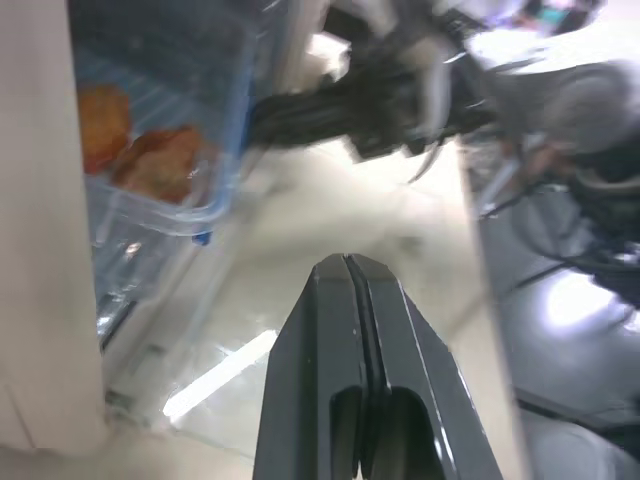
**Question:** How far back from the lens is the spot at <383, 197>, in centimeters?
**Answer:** roughly 33 centimeters

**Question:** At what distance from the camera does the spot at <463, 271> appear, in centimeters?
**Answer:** roughly 30 centimeters

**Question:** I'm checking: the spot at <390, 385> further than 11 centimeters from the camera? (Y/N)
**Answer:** N

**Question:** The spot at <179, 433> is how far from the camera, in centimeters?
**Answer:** roughly 17 centimeters

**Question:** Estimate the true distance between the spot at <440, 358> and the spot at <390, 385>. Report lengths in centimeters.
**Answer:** roughly 1 centimeter

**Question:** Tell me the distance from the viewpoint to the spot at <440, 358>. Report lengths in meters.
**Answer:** roughly 0.06 meters

